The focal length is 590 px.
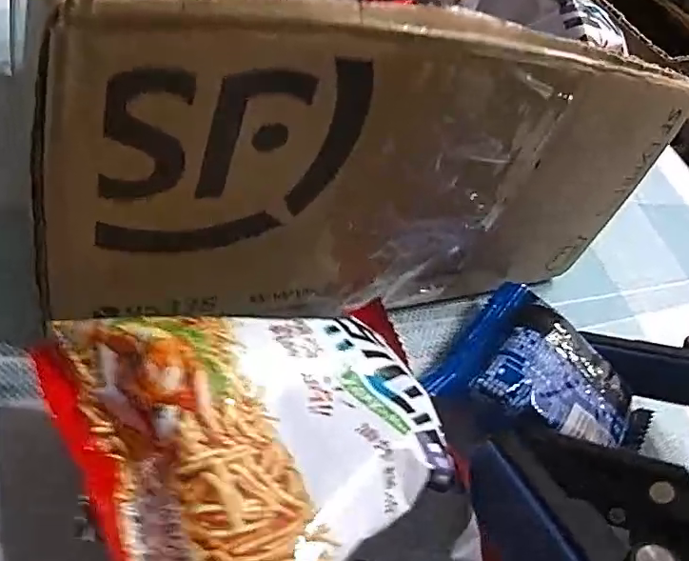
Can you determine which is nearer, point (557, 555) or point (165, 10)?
point (557, 555)

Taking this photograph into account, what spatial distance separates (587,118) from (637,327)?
184 mm

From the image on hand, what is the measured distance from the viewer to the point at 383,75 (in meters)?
0.148

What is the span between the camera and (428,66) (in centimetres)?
15.1

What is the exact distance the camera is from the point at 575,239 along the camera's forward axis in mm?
294

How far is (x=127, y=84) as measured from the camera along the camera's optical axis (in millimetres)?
118

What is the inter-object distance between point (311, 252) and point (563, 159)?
111 mm

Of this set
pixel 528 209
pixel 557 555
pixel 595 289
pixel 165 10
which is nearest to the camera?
pixel 557 555

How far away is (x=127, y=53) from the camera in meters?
0.112

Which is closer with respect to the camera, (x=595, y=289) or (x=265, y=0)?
(x=265, y=0)

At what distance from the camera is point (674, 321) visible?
363mm

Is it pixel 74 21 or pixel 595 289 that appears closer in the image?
pixel 74 21

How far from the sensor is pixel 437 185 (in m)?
0.199

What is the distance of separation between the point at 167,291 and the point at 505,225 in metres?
0.143

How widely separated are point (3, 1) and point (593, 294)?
1.537 ft

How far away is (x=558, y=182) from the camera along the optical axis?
0.772 ft

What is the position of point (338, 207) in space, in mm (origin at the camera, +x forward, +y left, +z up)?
(185, 2, 23)

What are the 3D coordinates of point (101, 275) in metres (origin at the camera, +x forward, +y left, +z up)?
(0.165, 0.073, 0.001)

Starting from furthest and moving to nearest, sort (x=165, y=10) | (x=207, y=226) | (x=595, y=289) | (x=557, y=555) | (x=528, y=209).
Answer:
1. (x=595, y=289)
2. (x=528, y=209)
3. (x=207, y=226)
4. (x=165, y=10)
5. (x=557, y=555)

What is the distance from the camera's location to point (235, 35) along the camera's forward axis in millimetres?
120

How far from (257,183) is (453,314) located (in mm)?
148

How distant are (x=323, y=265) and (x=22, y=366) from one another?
0.123m

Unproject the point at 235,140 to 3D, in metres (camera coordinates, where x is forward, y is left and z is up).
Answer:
(0.145, 0.027, 0.036)
